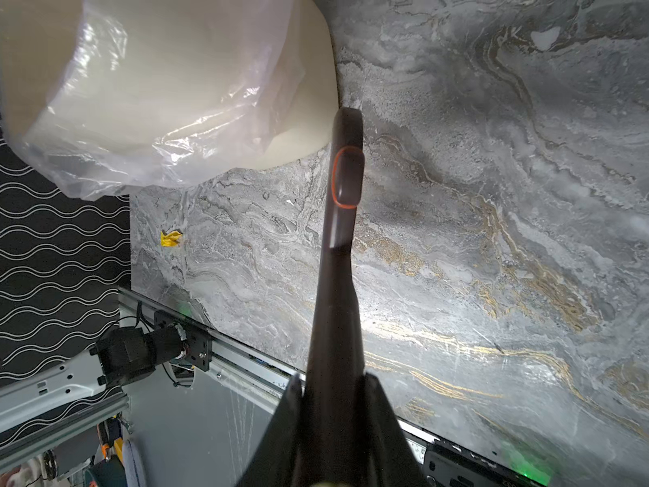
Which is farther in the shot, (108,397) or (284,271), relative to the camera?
(108,397)

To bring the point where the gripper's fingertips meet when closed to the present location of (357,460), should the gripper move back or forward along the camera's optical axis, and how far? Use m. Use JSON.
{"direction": "back", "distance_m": 0.029}

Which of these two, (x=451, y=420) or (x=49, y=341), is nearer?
(x=451, y=420)

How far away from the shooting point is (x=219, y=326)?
53.2 centimetres

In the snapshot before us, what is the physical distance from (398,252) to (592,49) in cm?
24.0

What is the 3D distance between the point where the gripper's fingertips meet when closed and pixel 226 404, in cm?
52.7

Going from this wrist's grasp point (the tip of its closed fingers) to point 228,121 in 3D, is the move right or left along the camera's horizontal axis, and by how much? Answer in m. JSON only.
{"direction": "left", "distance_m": 0.078}

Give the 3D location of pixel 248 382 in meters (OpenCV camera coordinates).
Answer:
(-0.135, 0.230, 0.495)

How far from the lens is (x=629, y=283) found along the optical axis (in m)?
0.221

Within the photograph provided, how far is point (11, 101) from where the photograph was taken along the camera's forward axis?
0.745 ft

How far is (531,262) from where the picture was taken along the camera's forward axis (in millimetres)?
257

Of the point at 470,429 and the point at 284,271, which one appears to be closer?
the point at 470,429

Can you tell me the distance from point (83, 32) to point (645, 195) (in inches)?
15.59

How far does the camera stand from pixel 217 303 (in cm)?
53.0

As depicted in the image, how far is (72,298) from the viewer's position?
2.230 feet

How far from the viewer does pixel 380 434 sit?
7.0 centimetres

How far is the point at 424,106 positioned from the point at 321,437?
319 millimetres

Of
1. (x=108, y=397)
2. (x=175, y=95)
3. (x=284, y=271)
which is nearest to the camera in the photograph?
(x=175, y=95)

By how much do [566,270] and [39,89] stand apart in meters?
0.493

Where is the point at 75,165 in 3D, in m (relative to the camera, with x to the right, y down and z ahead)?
(-0.189, -0.056, 0.211)

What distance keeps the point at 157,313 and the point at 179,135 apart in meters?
0.545

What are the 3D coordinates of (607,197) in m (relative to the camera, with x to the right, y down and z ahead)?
(0.241, -0.037, 0.224)

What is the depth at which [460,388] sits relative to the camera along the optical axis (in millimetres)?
302

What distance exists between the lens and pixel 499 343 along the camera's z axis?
0.277 metres

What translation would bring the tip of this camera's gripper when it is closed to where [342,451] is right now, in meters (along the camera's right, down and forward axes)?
(0.003, -0.001, -0.028)

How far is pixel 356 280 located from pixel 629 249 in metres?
0.259

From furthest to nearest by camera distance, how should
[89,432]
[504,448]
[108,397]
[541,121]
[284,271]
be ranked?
[89,432] → [108,397] → [284,271] → [504,448] → [541,121]
